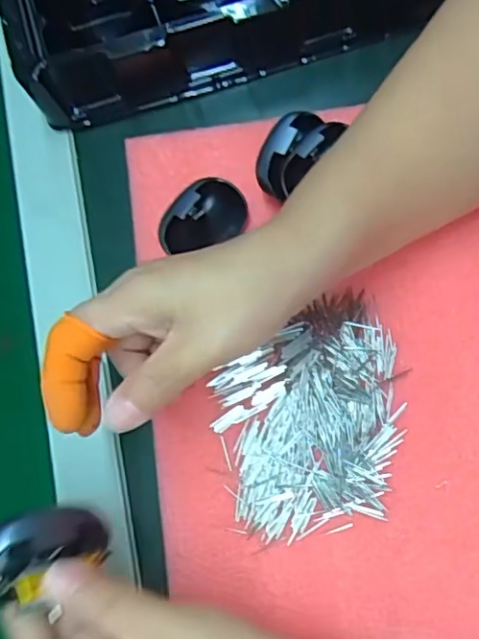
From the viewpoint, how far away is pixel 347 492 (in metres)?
0.304

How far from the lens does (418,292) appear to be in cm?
33.0

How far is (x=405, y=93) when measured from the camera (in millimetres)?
299

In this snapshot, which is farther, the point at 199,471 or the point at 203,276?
the point at 199,471

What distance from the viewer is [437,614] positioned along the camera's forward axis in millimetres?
272

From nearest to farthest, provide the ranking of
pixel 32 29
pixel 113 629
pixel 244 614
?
pixel 113 629, pixel 244 614, pixel 32 29

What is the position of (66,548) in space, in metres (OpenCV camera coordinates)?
(-0.076, 0.108, 0.264)

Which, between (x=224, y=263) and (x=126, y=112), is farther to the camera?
(x=126, y=112)

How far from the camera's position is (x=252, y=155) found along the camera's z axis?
381 mm

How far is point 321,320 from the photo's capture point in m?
0.339

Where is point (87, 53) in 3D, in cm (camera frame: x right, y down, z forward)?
(-8.4, -15.7, 39.5)

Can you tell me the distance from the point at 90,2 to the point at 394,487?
1.274 ft

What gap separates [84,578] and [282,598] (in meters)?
0.112

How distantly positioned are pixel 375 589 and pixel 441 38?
0.304 meters

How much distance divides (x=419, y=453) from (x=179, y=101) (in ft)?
0.941

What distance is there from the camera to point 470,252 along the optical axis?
0.330m

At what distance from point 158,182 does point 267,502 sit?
21.7cm

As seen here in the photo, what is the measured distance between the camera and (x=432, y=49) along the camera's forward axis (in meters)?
0.303

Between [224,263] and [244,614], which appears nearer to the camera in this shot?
[224,263]

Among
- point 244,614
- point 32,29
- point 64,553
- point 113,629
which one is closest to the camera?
point 113,629

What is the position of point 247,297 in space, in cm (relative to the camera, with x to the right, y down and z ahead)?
(0.7, -0.7, 26.3)

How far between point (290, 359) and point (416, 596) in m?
0.157

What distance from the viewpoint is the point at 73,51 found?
0.396 m
